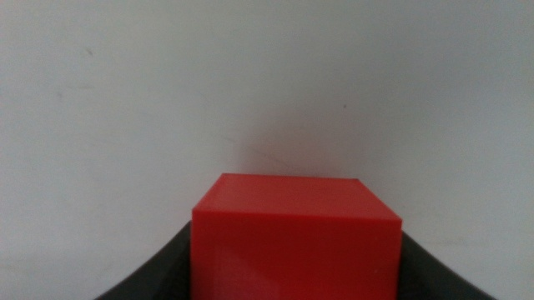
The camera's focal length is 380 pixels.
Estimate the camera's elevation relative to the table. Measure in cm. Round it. 14
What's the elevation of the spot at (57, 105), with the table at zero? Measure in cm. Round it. 0
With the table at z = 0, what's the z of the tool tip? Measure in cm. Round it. 3
